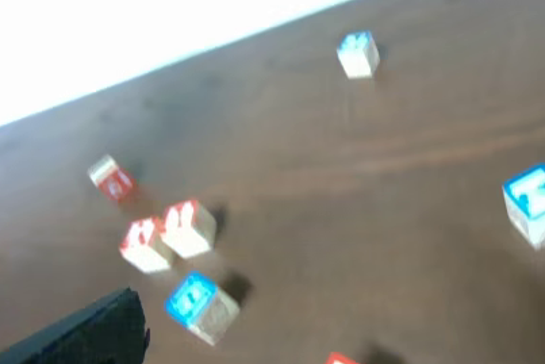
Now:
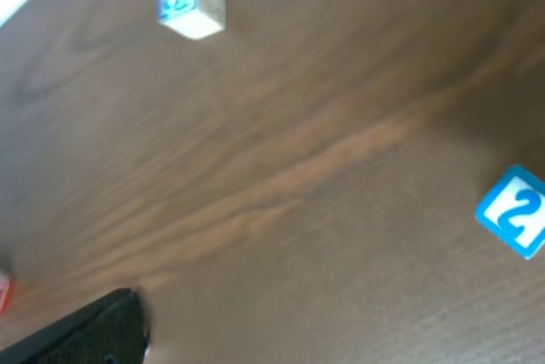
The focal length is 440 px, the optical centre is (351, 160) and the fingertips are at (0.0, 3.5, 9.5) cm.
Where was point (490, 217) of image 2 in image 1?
[511, 188]
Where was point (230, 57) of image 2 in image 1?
[368, 91]
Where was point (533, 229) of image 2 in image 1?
[541, 205]
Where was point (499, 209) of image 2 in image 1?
[521, 184]
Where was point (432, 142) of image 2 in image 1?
[491, 162]
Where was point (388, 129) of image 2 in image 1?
[462, 149]
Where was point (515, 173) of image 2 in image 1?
[541, 167]
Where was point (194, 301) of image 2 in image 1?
[262, 224]
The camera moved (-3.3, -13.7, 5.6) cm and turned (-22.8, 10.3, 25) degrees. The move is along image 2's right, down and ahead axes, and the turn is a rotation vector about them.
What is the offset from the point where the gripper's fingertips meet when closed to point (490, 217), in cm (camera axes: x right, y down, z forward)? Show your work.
In image 1: (511, 188)
Lens distortion: small
Corrected for the turn = (511, 188) rotated by (22.8, -10.3, -25) degrees = (395, -42)
Shift in y = -42 - 217 = -259 px
Pixels from centre = -42 - 160 = -202 px
Depth = (focal length × move down - pixels from centre × move ahead) / shift = (440 × (-13.7) - (-202) × 5.6) / (-259) = (-6028 - (-1131.2)) / (-259) = -4896.8 / (-259) = 18.9 cm
Right of the camera = (x - centre x) × depth / focal length = (490 - 351) × 18.9 / 440 = 6.0 cm
Down from the camera = (y - centre y) × depth / focal length = (217 - 160) × 18.9 / 440 = 2.4 cm
Offset = (right, down, depth) - fingertips = (6.0, 2.4, 18.9) - (0.0, 3.5, 9.5) = (6.0, -1.1, 9.4) cm
Between the fingers? no
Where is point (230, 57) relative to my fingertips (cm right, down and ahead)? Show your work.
In image 1: (368, 91)
Lens distortion: small
Corrected for the turn = (368, 91) rotated by (22.8, -10.3, -25) degrees = (207, -91)
Shift in y = -91 - 57 = -148 px
Pixels from centre = -91 - 160 = -251 px
Depth = (focal length × move down - pixels from centre × move ahead) / shift = (440 × (-13.7) - (-251) × 5.6) / (-148) = (-6028 - (-1405.6)) / (-148) = -4622.4 / (-148) = 31.2 cm
Right of the camera = (x - centre x) × depth / focal length = (230 - 351) × 31.2 / 440 = -8.6 cm
Down from the camera = (y - centre y) × depth / focal length = (57 - 160) × 31.2 / 440 = -7.3 cm
Offset = (right, down, depth) - fingertips = (-8.6, -7.3, 31.2) - (0.0, 3.5, 9.5) = (-8.6, -10.8, 21.7) cm
Between the fingers? no
